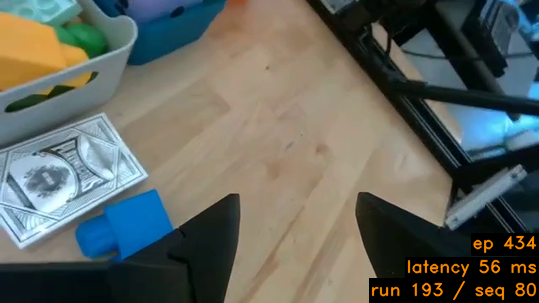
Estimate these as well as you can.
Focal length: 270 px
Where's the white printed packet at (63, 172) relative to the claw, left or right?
Left
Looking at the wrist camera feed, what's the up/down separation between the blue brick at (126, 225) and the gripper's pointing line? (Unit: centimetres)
Down: 6.0 centimeters
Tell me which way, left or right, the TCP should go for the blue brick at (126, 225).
Left
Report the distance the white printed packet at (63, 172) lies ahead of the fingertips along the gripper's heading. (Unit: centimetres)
Approximately 8.2 centimeters
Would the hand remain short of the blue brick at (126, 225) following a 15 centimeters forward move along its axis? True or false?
False
